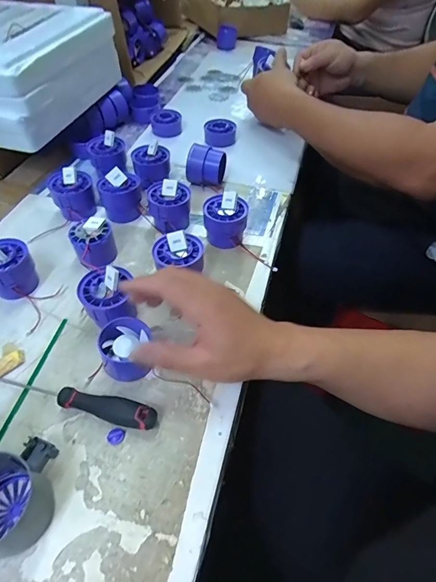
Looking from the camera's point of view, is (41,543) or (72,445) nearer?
(41,543)

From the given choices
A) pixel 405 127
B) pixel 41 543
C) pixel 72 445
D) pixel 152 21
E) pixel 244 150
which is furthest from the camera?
pixel 152 21

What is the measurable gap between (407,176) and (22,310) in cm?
50.6

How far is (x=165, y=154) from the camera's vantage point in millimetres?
536

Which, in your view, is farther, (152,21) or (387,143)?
(152,21)

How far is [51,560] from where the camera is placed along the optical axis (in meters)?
0.260

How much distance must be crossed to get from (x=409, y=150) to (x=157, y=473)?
0.476 metres

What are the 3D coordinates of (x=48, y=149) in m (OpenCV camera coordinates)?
(-0.284, -0.237, 0.604)

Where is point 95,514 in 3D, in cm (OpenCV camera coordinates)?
(-9.4, 17.2, 27.9)

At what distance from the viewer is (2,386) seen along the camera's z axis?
13.55 inches

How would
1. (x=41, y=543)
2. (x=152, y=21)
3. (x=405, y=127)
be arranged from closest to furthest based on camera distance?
(x=41, y=543) < (x=405, y=127) < (x=152, y=21)

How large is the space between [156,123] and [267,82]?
206 mm

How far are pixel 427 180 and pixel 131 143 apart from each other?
472 mm

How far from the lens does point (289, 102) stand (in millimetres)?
553

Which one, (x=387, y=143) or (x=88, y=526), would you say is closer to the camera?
(x=88, y=526)

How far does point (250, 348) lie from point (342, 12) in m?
1.385

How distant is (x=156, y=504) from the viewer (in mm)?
284

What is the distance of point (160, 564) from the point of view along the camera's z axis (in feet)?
0.852

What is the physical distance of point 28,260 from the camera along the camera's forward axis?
1.344ft

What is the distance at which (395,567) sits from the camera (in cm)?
24.9

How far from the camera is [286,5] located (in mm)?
979

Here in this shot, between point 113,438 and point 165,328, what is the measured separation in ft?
0.390

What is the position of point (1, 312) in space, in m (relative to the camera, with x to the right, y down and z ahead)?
(-0.242, 0.024, 0.404)
